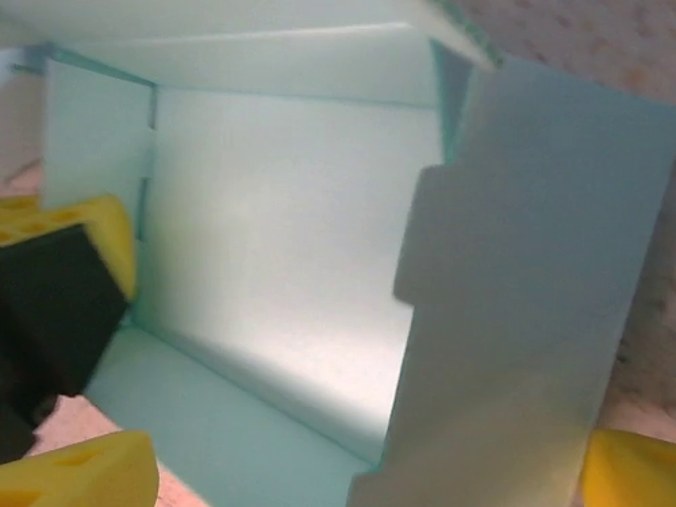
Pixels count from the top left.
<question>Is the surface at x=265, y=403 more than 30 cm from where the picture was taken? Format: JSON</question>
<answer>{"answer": false}</answer>
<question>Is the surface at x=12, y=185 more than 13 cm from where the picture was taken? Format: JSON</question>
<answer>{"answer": true}</answer>
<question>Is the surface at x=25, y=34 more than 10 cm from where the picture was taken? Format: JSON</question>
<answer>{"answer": true}</answer>
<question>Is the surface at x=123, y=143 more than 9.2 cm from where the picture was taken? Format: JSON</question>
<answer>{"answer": true}</answer>
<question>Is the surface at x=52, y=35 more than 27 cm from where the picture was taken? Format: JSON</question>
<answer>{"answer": false}</answer>
